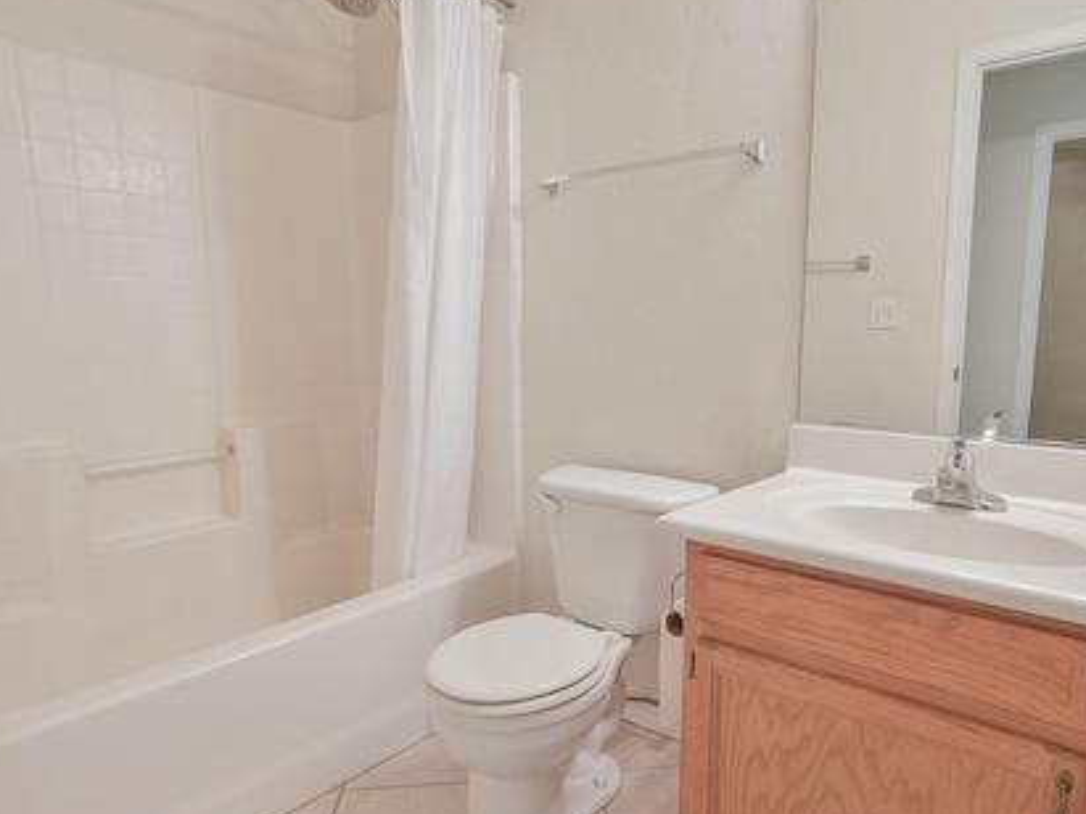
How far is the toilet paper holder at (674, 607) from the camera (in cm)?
157.1
